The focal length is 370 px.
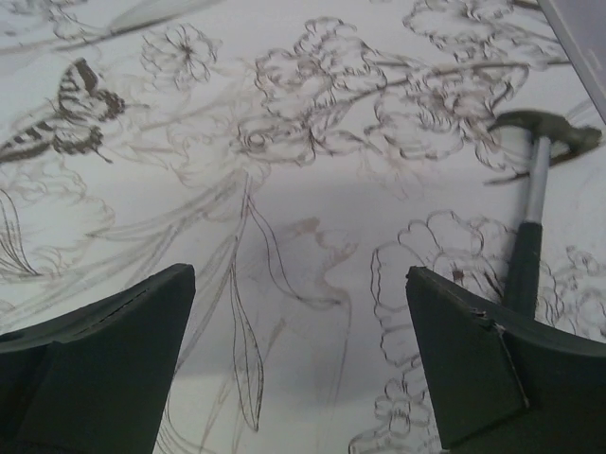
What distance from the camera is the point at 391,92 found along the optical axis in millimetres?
258

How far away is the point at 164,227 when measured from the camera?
0.204 meters

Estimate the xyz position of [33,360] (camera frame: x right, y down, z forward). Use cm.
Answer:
(-4.5, 2.2, 6.1)

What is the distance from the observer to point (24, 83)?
236 millimetres

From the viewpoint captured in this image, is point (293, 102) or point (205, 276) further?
point (293, 102)

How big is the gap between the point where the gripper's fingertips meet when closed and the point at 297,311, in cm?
4.9

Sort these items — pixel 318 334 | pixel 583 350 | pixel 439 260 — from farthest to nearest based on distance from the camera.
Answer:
1. pixel 439 260
2. pixel 318 334
3. pixel 583 350

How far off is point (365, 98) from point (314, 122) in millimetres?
42

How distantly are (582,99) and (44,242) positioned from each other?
366mm

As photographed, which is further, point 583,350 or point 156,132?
point 156,132

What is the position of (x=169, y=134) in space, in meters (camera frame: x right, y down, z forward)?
(-0.084, -0.058, 0.229)

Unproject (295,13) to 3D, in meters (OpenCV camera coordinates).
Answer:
(-0.008, -0.166, 0.283)

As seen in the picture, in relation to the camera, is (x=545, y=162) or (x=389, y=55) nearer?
(x=545, y=162)

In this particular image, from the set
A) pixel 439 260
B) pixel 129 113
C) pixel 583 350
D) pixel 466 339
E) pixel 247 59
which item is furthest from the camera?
pixel 247 59

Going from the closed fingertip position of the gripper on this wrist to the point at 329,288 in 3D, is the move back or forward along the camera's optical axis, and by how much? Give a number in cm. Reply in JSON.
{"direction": "forward", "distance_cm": 4.8}

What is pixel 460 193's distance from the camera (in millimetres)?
229

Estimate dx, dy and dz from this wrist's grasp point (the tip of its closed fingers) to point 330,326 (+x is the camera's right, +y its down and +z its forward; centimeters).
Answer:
(1.8, 3.2, 4.0)

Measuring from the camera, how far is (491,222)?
222mm

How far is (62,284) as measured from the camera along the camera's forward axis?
0.187 m

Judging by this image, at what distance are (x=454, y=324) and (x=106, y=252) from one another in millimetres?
174

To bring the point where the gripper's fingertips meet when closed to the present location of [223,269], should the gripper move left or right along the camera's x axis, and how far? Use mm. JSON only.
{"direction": "left", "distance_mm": 38}

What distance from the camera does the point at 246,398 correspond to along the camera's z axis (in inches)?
6.78

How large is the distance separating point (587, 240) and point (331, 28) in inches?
8.89

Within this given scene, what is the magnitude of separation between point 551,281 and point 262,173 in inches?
6.99

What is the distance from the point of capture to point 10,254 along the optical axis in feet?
0.625

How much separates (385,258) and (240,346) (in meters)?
0.091

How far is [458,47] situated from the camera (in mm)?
282
